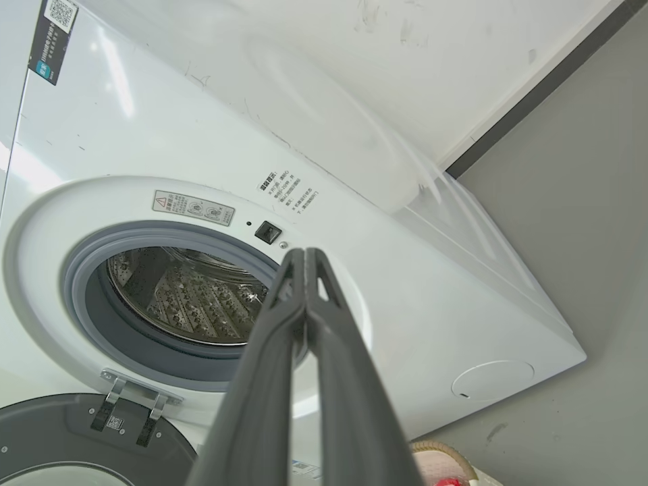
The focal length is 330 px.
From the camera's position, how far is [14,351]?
471 mm

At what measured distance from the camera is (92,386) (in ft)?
1.717

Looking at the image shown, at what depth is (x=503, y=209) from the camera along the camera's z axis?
0.772 meters

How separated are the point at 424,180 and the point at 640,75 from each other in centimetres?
48.1

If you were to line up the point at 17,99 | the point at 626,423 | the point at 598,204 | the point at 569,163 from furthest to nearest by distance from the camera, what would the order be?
the point at 569,163 → the point at 598,204 → the point at 626,423 → the point at 17,99

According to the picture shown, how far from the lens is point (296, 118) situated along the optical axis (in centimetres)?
34.5

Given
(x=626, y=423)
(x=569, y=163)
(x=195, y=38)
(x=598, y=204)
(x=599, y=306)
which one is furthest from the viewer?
(x=569, y=163)

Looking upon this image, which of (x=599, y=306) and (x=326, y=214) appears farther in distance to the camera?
(x=599, y=306)

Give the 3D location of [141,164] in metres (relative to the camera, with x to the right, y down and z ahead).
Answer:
(-0.164, -0.071, 0.287)

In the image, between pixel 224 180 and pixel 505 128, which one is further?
pixel 505 128

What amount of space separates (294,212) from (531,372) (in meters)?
0.421

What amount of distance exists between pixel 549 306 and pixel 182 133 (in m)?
0.567

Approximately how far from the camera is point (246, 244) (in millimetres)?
367

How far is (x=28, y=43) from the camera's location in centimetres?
22.9

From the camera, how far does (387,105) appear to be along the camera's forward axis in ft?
2.786

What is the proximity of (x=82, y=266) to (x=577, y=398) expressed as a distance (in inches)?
26.79

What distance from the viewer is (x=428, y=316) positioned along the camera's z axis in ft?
1.341

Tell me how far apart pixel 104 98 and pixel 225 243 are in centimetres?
17.5

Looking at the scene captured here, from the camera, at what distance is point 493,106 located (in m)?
0.840

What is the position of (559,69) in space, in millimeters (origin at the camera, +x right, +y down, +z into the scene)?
(538, -396, 774)

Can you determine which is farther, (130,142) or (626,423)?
(626,423)

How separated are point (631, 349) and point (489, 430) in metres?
0.236

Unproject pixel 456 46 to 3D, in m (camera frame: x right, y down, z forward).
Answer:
(0.300, -0.446, 0.762)
